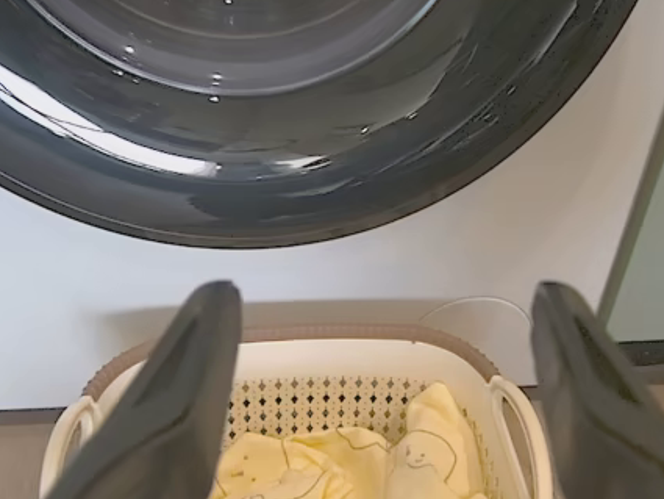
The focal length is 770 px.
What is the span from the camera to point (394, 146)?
1.606 ft

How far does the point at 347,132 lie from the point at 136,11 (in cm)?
15.0

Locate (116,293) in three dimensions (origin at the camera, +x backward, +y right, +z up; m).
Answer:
(-0.601, -0.161, -0.032)

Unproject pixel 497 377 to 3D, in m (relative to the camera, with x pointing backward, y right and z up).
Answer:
(-0.548, 0.118, -0.091)

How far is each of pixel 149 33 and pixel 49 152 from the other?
3.77 inches

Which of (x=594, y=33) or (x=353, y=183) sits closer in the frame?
(x=594, y=33)

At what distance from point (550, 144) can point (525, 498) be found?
0.785 feet

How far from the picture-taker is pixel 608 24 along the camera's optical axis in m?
0.434

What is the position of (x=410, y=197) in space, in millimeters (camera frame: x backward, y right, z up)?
(-506, 52, 34)

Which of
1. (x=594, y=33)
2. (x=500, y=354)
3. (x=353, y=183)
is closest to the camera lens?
(x=594, y=33)

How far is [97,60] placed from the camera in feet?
1.571

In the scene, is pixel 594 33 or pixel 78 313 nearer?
pixel 594 33

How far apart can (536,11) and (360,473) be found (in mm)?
374

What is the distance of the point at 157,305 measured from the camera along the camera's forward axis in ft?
2.012

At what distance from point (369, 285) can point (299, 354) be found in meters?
0.076

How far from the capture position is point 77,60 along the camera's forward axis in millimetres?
472

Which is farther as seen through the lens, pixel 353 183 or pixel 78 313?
pixel 78 313

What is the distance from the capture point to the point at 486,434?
21.95 inches

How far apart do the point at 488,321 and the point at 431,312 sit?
2.05 inches

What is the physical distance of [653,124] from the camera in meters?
0.537

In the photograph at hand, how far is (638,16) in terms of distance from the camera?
48.2 centimetres

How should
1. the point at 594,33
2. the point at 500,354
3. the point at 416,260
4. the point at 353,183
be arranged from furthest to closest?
the point at 500,354 → the point at 416,260 → the point at 353,183 → the point at 594,33

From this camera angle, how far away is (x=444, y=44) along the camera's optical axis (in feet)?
1.517
